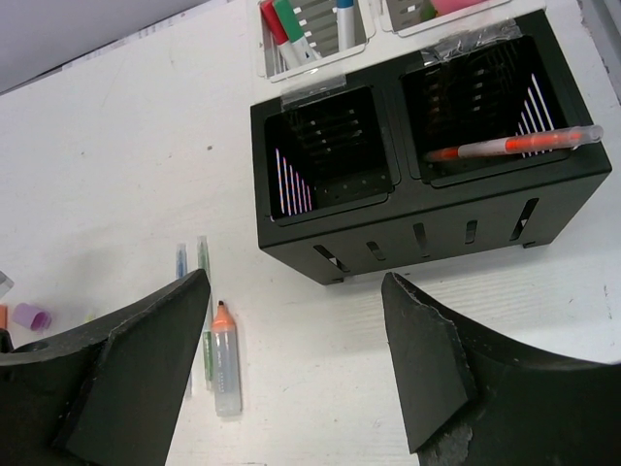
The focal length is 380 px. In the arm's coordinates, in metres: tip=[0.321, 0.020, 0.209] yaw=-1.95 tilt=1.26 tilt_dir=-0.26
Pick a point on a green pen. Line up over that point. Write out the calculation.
Green pen: at (204, 254)
Going straight down, the gripper lands at: (382, 332)
Gap right in the image ≈ -0.181 m
Gap up in the image ≈ 0.085 m
Image right, in the arm's axes = (cos(yaw), sin(yaw)) = (cos(-1.95), sin(-1.95)) = (-0.370, -0.929)
Image up, in the arm's axes = (-sin(yaw), cos(yaw)) = (0.929, -0.370)
Move = gap right × image right + gap up × image up = -0.181 × (-0.370, -0.929) + 0.085 × (0.929, -0.370) = (0.146, 0.137) m
Goal = tip + move = (0.321, 0.020) + (0.146, 0.137) = (0.467, 0.157) m
Distance to move = √(0.146² + 0.137²) = 0.200 m
Lined up before moving (within 0.02 m)? 0.200 ≥ 0.02, so no
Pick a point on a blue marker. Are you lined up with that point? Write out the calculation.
Blue marker: at (345, 26)
Going straight down, the gripper lands at: (382, 332)
Gap right in the image ≈ 0.007 m (as if seen from straight overhead; perspective puts the point's pixel left of the landing spot)
Gap up in the image ≈ 0.212 m
Image right, in the arm's axes = (cos(yaw), sin(yaw)) = (cos(-1.95), sin(-1.95)) = (-0.370, -0.929)
Image up, in the arm's axes = (-sin(yaw), cos(yaw)) = (0.929, -0.370)
Move = gap right × image right + gap up × image up = 0.007 × (-0.370, -0.929) + 0.212 × (0.929, -0.370) = (0.194, -0.085) m
Goal = tip + move = (0.321, 0.020) + (0.194, -0.085) = (0.515, -0.065) m
Distance to move = √(0.194² + (-0.085)²) = 0.212 m
Lined up (within 0.02 m)? 0.212 ≥ 0.02, so no
